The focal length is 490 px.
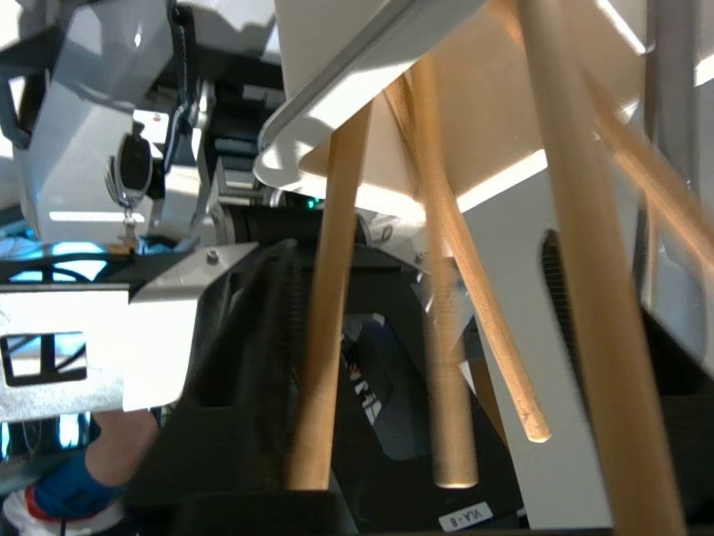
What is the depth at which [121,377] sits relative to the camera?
0.416 meters

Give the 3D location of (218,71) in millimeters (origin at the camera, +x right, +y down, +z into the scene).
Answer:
(-148, -210, 522)

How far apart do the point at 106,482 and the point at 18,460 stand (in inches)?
12.82

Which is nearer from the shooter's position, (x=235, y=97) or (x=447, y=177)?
(x=447, y=177)

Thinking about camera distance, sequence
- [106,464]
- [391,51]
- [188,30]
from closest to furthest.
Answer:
[391,51] < [188,30] < [106,464]

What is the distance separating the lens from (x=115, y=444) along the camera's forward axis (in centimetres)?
116.3

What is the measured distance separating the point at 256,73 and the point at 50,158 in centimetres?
29.6

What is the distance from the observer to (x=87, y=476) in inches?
47.03

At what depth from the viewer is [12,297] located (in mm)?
344

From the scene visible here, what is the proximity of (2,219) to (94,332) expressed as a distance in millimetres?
996

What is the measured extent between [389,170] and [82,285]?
0.304 m

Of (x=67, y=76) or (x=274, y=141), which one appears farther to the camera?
(x=67, y=76)

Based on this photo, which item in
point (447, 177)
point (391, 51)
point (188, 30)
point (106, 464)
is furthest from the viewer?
point (106, 464)

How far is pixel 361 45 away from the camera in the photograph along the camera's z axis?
0.090 m

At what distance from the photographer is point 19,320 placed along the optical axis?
13.96 inches

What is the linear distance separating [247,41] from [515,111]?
0.421 metres

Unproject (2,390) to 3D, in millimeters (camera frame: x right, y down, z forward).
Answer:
(-274, 95, 381)

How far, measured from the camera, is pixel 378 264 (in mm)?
485

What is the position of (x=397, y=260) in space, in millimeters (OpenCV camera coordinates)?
(41, -8, 488)

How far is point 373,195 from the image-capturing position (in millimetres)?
142

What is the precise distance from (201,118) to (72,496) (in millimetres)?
1052

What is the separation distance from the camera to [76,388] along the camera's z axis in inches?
15.99

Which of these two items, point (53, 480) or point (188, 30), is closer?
point (188, 30)
